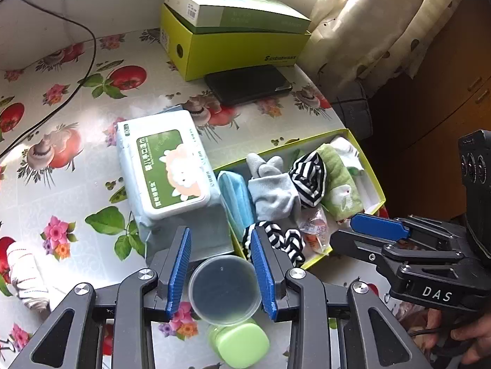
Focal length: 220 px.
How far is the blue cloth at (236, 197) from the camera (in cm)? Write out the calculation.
Actual span ≈ 6.8 cm
Edge pixels: (229, 171), (245, 228)
Apparent span = √((245 - 229)² + (228 - 171)²) = 59 px
Distance from the camera = focal length × actual span / apparent span = 220 × 6.8 / 59 = 25.4 cm
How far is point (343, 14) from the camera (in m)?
0.308
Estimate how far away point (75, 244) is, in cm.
21.3
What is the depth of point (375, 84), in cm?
66.6
